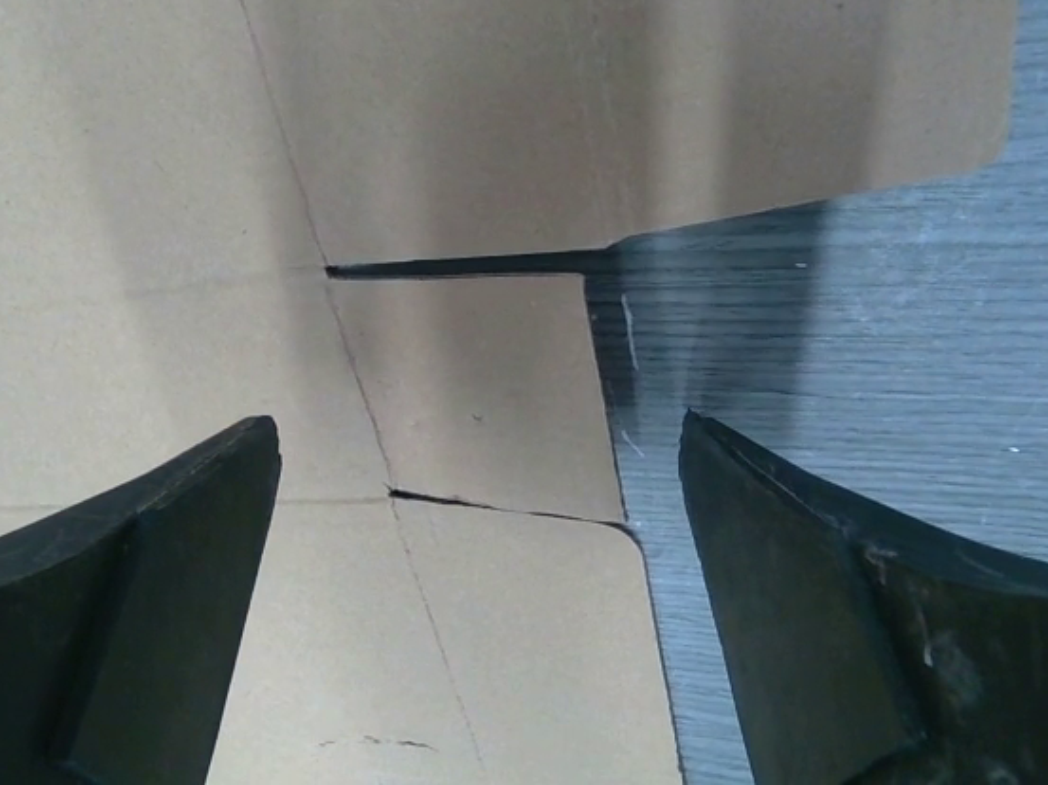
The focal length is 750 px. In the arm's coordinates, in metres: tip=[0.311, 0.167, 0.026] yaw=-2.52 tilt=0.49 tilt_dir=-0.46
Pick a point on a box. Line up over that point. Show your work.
Box: pixel (414, 65)
Where the gripper would land: (488, 393)
Gap right in the image ≈ -0.013 m
Gap up in the image ≈ 0.068 m
Image right, in the arm's axes = (cos(yaw), sin(yaw)) = (cos(-2.52), sin(-2.52)) = (-0.813, -0.582)
Image up, in the arm's axes = (-sin(yaw), cos(yaw)) = (0.582, -0.813)
Move = gap right · image right + gap up · image up = -0.013 · (-0.813, -0.582) + 0.068 · (0.582, -0.813) = (0.050, -0.048) m
Goal = tip + move = (0.311, 0.167) + (0.050, -0.048) = (0.361, 0.119) m
Distance to move = √(0.050² + (-0.048)²) = 0.069 m
Lined up before moving (within 0.02 m)? 0.069 ≥ 0.02, so no
